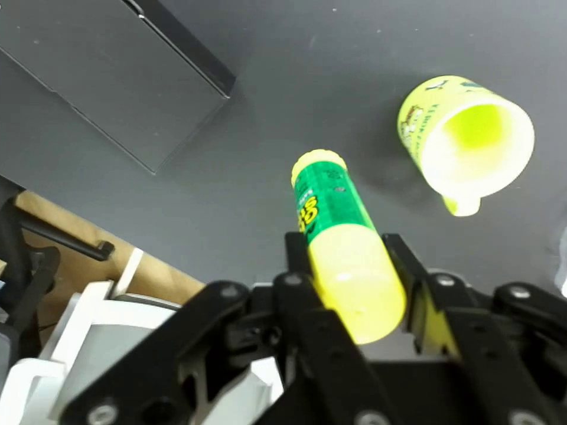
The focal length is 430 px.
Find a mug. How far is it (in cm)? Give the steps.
Location: (463, 128)
Opposite edges: (421, 84), (507, 185)
Span in the image = √((507 - 421)² + (185 - 84)²) = 133 px
Real span ≈ 12.0 cm
Distance = focal length × real span / span in the image = 430 × 12.0 / 133 = 38.8 cm
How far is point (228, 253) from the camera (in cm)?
52.7
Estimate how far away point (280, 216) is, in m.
0.499
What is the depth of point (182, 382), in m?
0.091
